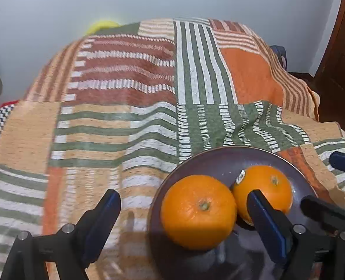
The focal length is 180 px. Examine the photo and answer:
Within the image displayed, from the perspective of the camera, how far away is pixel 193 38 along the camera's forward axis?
1.252 feet

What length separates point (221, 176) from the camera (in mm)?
190

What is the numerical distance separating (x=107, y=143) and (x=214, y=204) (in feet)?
0.548

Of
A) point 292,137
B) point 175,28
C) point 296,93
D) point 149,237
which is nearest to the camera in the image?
point 149,237

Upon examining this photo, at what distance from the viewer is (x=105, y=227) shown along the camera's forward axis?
0.084 meters

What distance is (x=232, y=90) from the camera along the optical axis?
30.3 centimetres

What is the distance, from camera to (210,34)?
1.321ft

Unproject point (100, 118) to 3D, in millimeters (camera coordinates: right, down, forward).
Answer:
(-106, -31, 249)

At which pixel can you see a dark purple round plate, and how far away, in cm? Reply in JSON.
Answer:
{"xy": [298, 179], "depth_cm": 17.4}

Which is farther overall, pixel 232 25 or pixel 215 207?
pixel 232 25

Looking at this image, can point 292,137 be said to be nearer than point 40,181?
No

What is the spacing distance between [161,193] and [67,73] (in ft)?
0.873

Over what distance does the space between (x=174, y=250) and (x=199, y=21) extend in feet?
1.749

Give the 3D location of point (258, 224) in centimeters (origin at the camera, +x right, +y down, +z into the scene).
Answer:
(4.8, 4.8, 8.6)

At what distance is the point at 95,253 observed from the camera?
68mm

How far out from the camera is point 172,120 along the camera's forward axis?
26.0 centimetres

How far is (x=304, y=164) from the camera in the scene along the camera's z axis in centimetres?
20.5

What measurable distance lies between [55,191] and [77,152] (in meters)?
0.062
